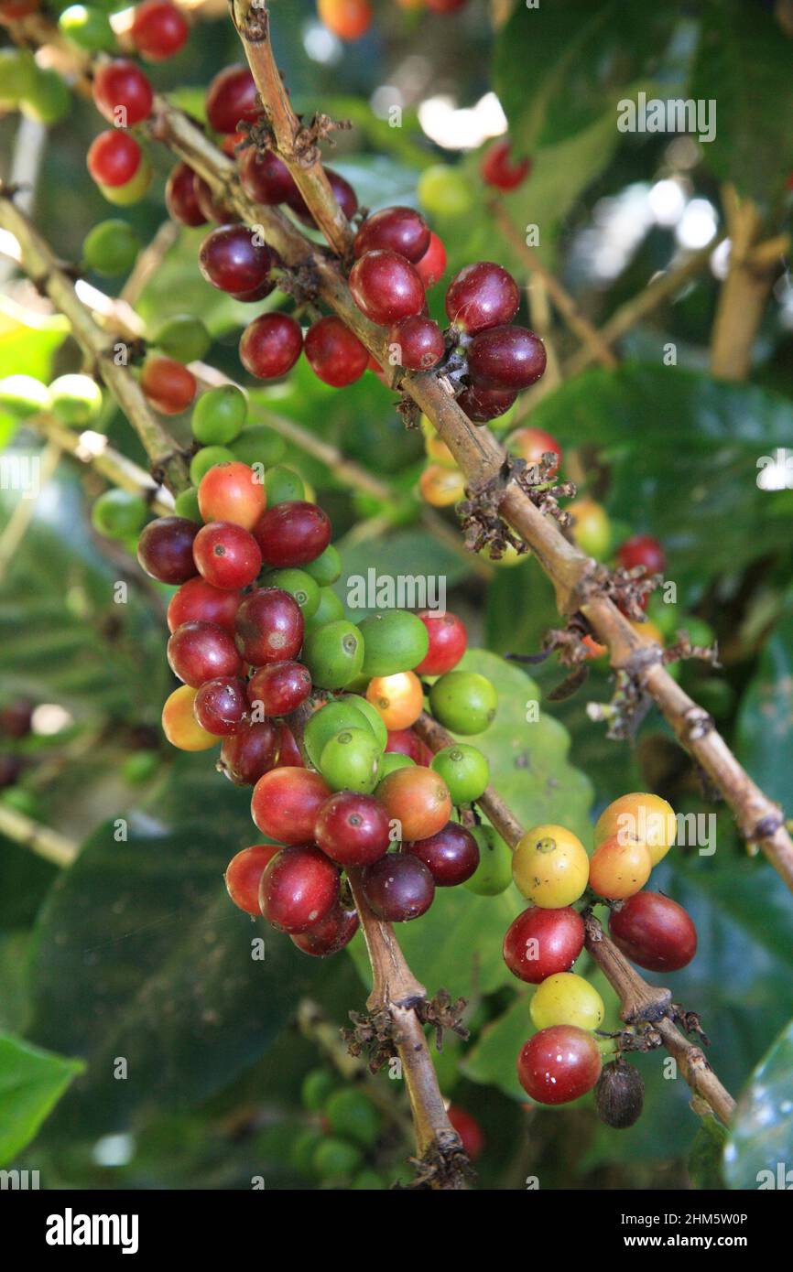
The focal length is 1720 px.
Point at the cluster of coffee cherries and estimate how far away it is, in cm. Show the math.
Location: (565, 932)
Edges: (555, 1103), (624, 795)
Size in the image = √((624 - 555)² + (1103 - 795)²) = 316 px
True size ≈ 5.4 cm
Distance = focal length × true size / size in the image = 1720 × 5.4 / 316 = 29.4 cm
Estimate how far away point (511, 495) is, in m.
0.289
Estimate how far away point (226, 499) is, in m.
0.312
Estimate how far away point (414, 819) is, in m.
0.286
